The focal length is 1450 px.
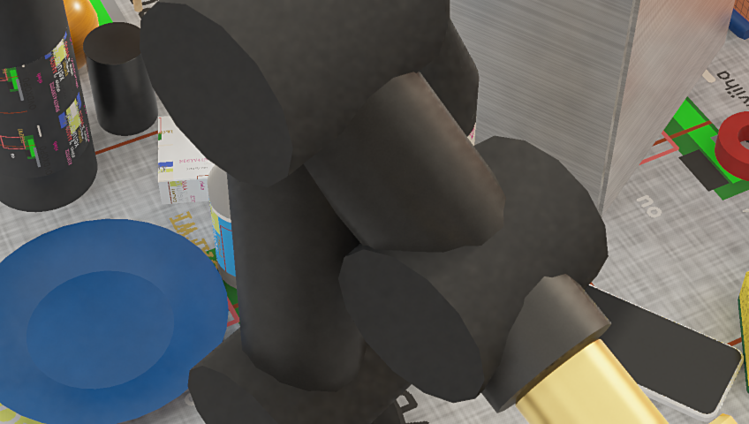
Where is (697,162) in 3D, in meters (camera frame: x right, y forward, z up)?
(0.265, 1.185, 0.040)

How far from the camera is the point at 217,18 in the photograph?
0.634 meters

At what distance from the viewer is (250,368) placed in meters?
0.865

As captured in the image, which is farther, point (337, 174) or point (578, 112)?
point (578, 112)

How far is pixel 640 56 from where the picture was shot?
104.0cm

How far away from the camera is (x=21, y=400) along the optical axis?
101.3 cm

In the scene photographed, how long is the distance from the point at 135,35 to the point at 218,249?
8.11 inches

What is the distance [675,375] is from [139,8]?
0.589m

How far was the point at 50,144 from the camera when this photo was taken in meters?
1.100

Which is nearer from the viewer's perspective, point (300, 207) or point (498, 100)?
point (300, 207)

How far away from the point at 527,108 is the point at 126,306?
337mm

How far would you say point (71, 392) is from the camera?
102.7 centimetres

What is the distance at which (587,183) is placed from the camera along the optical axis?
1117mm

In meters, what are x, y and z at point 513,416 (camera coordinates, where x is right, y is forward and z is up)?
(0.098, 1.022, -0.145)

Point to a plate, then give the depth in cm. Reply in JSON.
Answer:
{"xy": [105, 321], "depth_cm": 107.2}

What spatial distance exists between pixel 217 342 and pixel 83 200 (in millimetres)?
195

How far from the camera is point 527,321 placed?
2.441ft

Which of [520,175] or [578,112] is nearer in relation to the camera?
[520,175]
